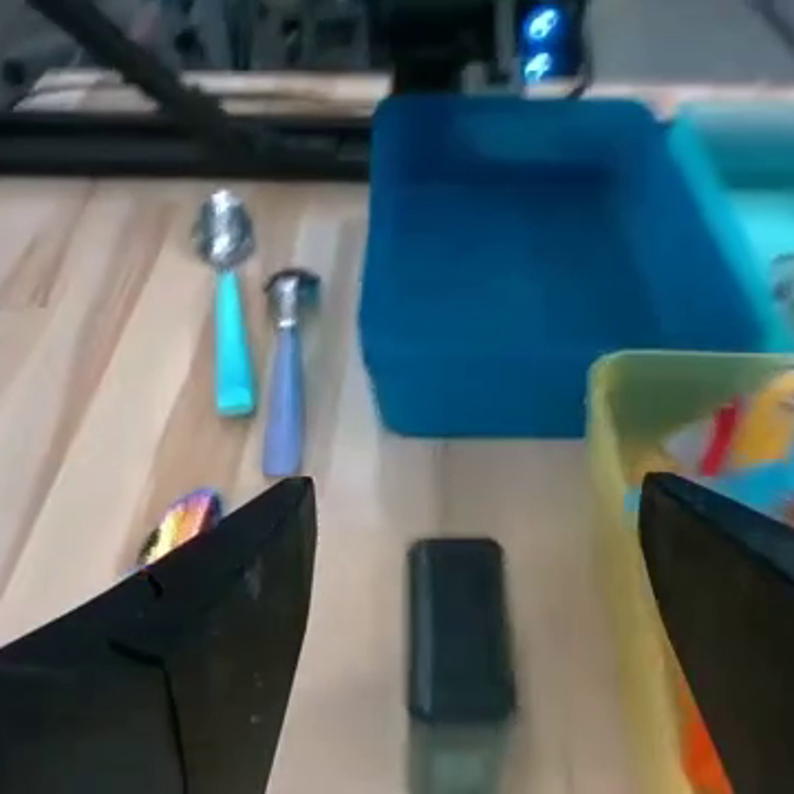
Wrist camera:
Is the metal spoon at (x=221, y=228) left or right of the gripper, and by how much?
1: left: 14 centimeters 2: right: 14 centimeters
1: left: 14 centimeters
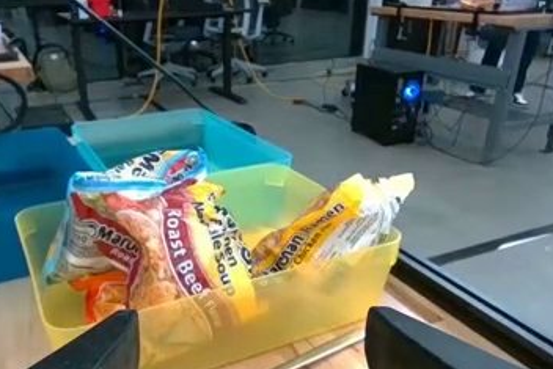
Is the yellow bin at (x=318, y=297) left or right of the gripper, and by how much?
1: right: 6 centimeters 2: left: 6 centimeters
1: right: 6 centimeters
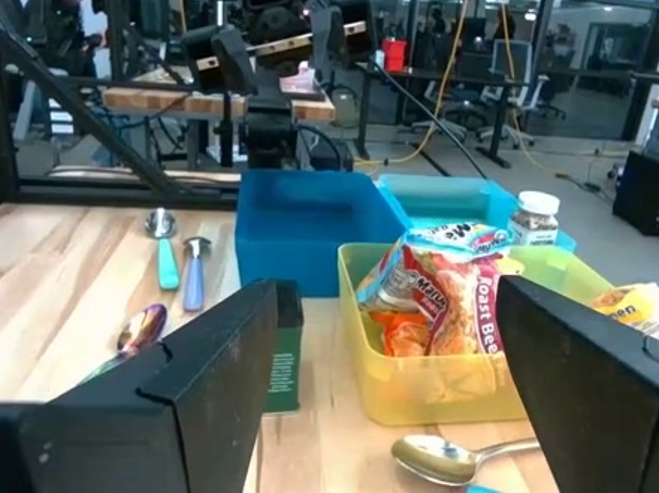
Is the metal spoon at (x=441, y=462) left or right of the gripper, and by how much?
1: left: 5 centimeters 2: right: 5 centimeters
2: right: 5 centimeters
